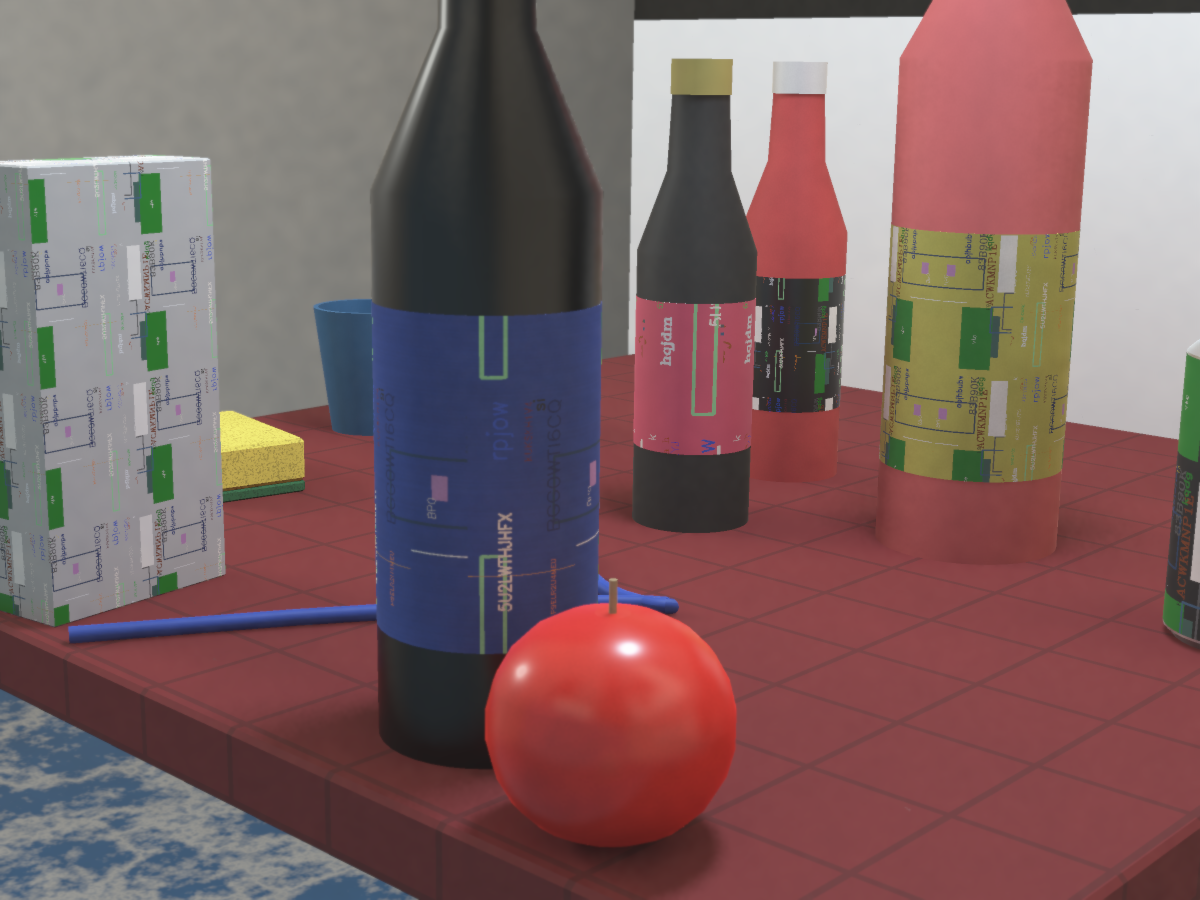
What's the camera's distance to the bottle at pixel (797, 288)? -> 92.7 centimetres
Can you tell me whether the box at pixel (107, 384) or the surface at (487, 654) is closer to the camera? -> the surface at (487, 654)
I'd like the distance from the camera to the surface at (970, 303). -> 77.1 centimetres
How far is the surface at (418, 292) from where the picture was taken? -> 52.6 centimetres
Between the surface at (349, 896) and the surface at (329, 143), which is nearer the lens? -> the surface at (349, 896)
